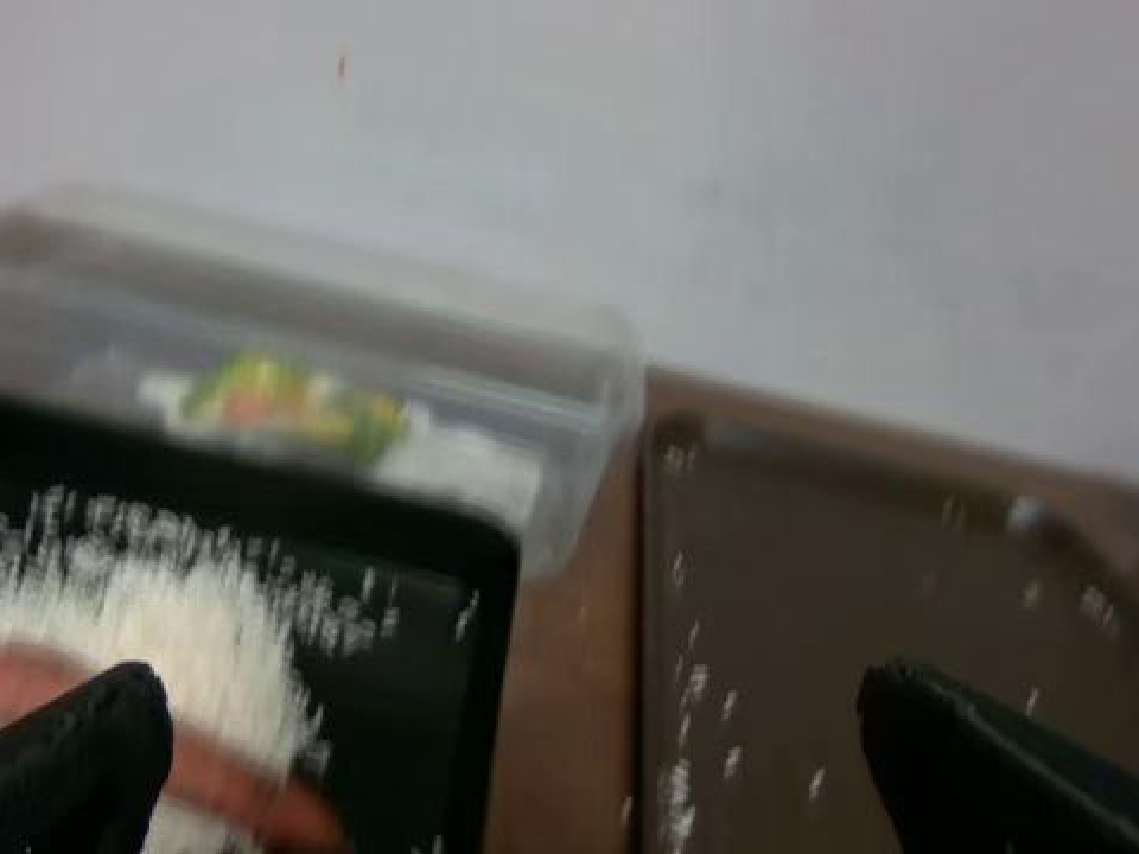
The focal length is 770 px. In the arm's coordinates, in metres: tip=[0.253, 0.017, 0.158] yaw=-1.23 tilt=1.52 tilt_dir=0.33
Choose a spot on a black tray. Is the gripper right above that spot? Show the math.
Black tray: at (428, 684)
Going straight down, the gripper lands: below the picture
Offset right in the picture ≈ 0.006 m
Offset up in the picture ≈ 0.146 m
Picture right, in the arm's axes = (cos(yaw), sin(yaw)) = (cos(-1.23), sin(-1.23)) = (0.334, -0.942)
Picture up, in the arm's axes = (-sin(yaw), cos(yaw)) = (0.942, 0.334)
Move = offset right × picture right + offset up × picture up = 0.006 × (0.334, -0.942) + 0.146 × (0.942, 0.334) = (0.140, 0.043) m
Goal = tip + move = (0.253, 0.017) + (0.140, 0.043) = (0.393, 0.060) m
Length of the move = √(0.140² + 0.043²) = 0.146 m
Lined up (within 0.02 m)? 0.146 ≥ 0.02, so no
